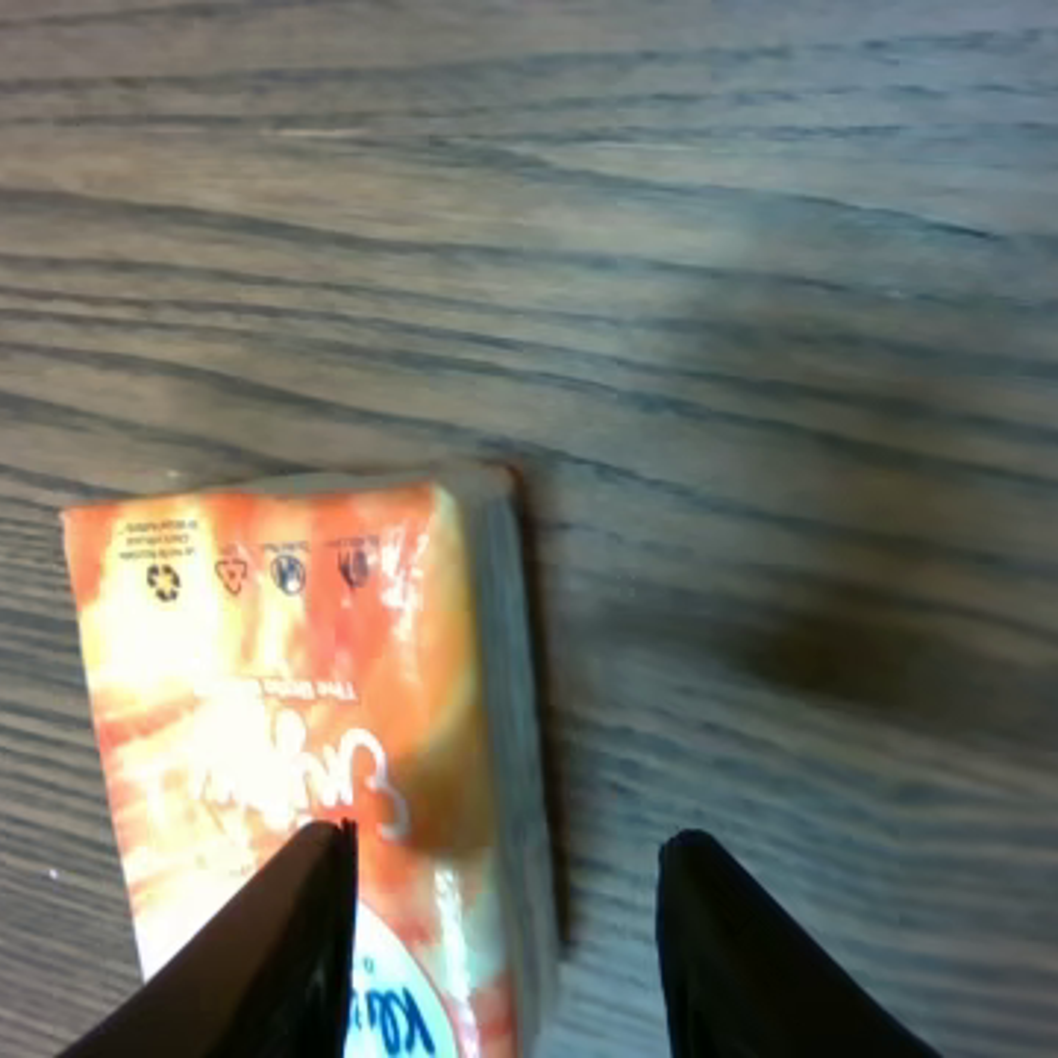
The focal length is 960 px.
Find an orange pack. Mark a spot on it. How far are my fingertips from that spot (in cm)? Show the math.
Where the fingertips would meet: pixel (512, 876), depth: about 9.5 cm
Orange pack: pixel (304, 630), depth: about 10.5 cm
Forward = object depth - fingertip depth = 10.5 - 9.5 = 1.0 cm
Right of the fingertips: about -2.3 cm
Down from the fingertips: about -2.3 cm
Total distance = sqrt(forward^2 + right^2 + down^2) = sqrt(1.0^2 + (-2.3)^2 + (-2.3)^2) = 3.4 cm
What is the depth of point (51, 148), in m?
0.136
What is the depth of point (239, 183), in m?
0.129
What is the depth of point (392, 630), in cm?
10.1
